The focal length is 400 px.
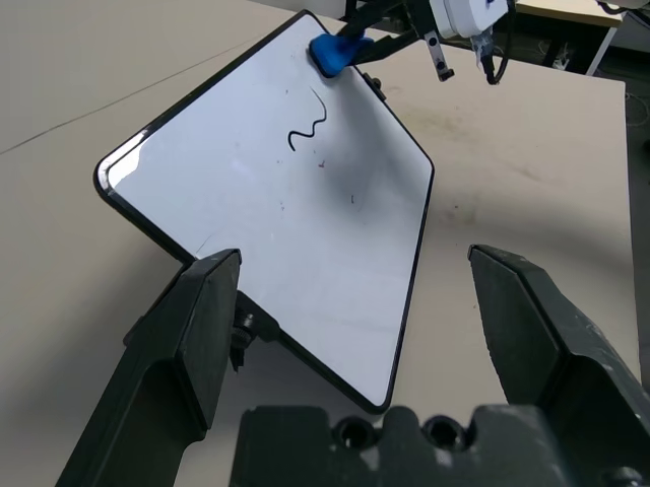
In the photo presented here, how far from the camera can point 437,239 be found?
5.95 inches

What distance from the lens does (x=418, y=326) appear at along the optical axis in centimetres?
12.5

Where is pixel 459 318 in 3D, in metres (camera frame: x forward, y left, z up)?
(0.127, -0.042, -0.023)

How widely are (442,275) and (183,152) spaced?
94 mm

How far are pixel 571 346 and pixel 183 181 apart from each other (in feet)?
0.237

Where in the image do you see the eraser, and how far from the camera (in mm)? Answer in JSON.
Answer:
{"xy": [331, 50], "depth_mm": 134}

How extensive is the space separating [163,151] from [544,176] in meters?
0.170

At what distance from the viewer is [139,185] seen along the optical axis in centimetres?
7.3

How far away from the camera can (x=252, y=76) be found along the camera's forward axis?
0.357ft

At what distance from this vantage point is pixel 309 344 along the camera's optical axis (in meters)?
0.088

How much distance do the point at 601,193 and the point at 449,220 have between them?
7.8 cm

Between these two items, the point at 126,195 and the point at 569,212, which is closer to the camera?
the point at 126,195

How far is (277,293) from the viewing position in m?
0.087

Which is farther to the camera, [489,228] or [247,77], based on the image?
[489,228]

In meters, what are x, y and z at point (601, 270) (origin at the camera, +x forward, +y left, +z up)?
(0.146, -0.101, -0.009)

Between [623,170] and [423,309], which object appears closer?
[423,309]

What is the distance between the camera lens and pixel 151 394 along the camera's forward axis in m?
0.049

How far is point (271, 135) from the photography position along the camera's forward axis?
0.347ft
